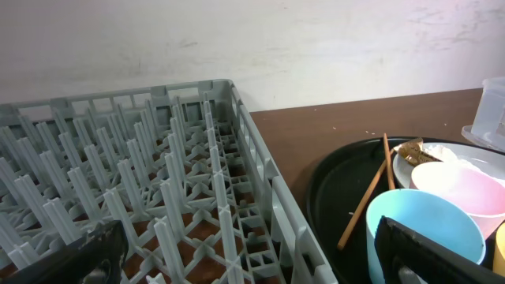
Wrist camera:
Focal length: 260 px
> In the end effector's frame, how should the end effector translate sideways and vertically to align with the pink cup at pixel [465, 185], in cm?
Move 21.5 centimetres to the right and 8.0 centimetres down.
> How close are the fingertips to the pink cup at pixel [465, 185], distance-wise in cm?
roughly 26.9 centimetres
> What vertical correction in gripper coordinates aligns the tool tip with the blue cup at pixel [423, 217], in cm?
For the arm to point straight at the blue cup at pixel [423, 217], its up/down shift in the gripper's own frame is 8.8 centimetres down.
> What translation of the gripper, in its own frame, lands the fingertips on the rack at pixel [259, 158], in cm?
The TCP reaches the rack at pixel [259, 158] after a tool-frame translation of 0.7 centimetres to the right, 7.3 centimetres down and 18.6 centimetres forward.
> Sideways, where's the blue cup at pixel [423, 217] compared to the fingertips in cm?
15.3 centimetres to the right.
